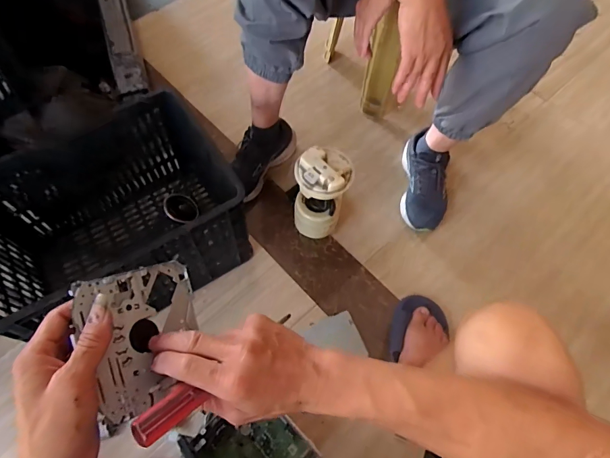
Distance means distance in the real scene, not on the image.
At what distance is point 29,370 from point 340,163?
2.100 ft

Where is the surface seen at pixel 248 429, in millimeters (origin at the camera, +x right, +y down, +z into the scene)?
(-111, 388, 735)

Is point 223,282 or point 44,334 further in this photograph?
point 223,282

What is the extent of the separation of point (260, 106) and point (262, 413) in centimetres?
68.7

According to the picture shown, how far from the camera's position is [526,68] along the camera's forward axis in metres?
0.624

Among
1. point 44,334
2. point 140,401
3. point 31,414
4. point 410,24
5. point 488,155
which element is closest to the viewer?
point 31,414

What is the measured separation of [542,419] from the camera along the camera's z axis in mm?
316

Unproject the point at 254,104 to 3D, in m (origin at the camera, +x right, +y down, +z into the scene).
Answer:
(-0.116, -0.281, 0.859)

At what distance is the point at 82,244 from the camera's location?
927 mm

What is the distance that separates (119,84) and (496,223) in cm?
105.4

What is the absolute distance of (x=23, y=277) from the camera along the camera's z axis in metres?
0.757

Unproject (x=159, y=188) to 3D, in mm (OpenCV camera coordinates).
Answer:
(-390, -107, 991)

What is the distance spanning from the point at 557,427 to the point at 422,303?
1.809 feet

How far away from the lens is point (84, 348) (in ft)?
0.930

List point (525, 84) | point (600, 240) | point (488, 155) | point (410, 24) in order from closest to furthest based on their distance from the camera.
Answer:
point (410, 24) < point (525, 84) < point (600, 240) < point (488, 155)

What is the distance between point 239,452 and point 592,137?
1.225 meters

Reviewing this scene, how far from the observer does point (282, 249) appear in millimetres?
949

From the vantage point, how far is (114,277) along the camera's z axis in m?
0.336

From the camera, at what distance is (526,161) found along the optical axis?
1127 millimetres

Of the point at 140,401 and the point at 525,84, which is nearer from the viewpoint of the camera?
the point at 140,401

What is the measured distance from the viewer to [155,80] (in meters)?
1.173

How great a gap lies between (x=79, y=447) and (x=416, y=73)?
642 millimetres

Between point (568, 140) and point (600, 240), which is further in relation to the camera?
point (568, 140)
